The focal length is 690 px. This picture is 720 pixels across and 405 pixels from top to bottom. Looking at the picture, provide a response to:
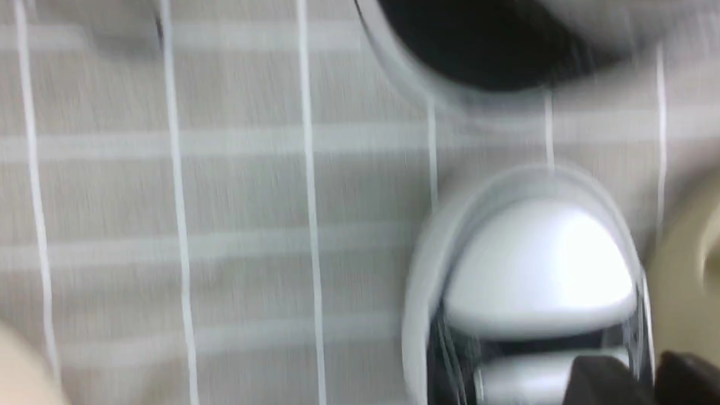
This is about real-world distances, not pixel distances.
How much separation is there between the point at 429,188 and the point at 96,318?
0.438 ft

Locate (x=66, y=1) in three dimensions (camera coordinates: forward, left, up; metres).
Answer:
(0.246, 0.102, 0.069)

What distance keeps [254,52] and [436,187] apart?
0.281 ft

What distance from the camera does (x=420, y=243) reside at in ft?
0.88

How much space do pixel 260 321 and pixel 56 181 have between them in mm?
89

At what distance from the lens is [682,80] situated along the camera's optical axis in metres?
0.29

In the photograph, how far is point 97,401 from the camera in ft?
0.83

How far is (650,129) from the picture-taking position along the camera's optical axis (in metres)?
0.29

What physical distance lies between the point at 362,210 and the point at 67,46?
120 mm

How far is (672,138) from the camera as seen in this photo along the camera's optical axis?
0.949ft

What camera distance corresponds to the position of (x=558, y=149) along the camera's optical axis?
28.1 cm

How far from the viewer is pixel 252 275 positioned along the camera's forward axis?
26.2cm

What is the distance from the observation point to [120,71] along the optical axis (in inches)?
9.87

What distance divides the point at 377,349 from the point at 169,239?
0.09m

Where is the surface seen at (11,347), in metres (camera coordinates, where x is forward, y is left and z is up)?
(0.238, 0.120, -0.050)

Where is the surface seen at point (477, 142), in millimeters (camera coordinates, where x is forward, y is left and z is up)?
(275, -47, 24)

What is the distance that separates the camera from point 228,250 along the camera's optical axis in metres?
0.26

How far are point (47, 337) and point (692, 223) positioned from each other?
246 millimetres
